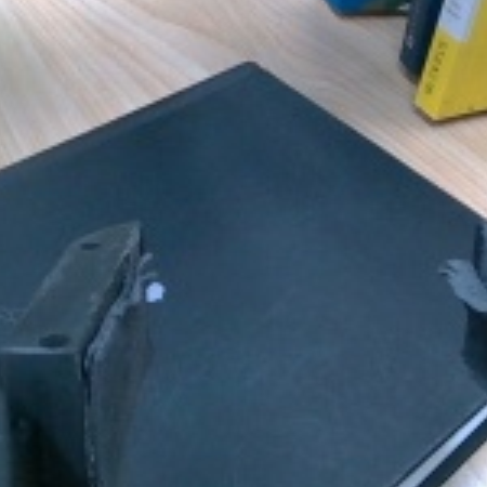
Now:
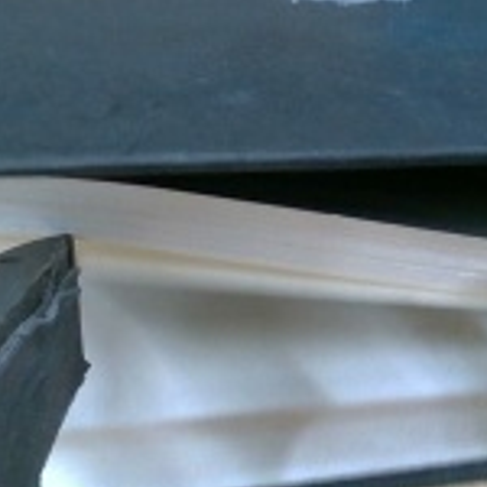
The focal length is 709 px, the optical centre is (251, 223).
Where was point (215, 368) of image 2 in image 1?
hidden
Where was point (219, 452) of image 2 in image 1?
hidden
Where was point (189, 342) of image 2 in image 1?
hidden
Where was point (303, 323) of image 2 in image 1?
hidden
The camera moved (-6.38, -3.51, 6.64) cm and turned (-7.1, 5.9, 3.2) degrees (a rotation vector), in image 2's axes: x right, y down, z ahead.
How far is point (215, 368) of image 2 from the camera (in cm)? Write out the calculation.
In image 1: hidden, so can't triangulate
Estimated depth: about 14.6 cm
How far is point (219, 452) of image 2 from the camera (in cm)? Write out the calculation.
In image 1: hidden, so can't triangulate
Estimated depth: about 13.7 cm
